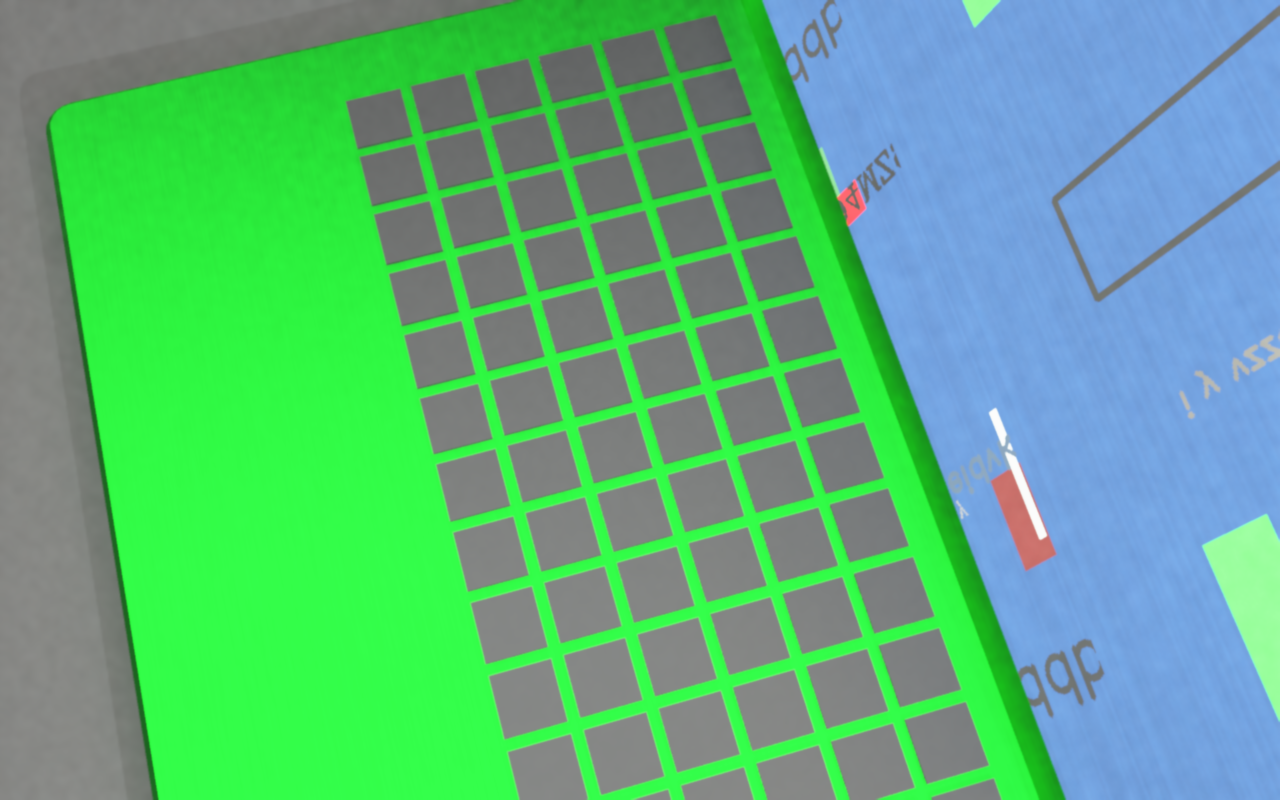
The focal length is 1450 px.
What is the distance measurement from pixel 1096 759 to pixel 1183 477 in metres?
0.07

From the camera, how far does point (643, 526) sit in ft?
1.22

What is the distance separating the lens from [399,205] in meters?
0.41

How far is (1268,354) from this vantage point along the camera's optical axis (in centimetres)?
28.5

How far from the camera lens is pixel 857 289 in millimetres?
394

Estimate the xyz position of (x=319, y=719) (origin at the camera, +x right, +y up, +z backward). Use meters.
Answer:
(-0.078, -0.078, -0.354)

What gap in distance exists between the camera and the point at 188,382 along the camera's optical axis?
385mm

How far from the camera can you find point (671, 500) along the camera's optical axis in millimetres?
375

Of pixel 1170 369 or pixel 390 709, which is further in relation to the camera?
pixel 390 709

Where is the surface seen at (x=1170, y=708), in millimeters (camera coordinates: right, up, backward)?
(114, -66, -312)

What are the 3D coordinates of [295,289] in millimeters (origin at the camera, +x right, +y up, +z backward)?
(-94, 30, -396)

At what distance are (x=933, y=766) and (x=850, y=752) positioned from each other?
0.066 ft

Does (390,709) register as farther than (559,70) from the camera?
No

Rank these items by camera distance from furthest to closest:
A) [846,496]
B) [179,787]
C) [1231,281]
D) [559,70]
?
1. [559,70]
2. [846,496]
3. [179,787]
4. [1231,281]

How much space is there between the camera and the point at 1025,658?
34.9 centimetres

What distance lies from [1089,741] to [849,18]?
194 mm

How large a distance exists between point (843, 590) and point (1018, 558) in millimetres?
44

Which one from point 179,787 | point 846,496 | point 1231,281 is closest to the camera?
point 1231,281

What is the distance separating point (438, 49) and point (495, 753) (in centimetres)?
20.3

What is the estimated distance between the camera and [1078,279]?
32.6 centimetres

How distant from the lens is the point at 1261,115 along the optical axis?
0.926ft

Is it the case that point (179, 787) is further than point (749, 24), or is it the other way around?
point (749, 24)

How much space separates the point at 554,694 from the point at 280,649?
69 millimetres
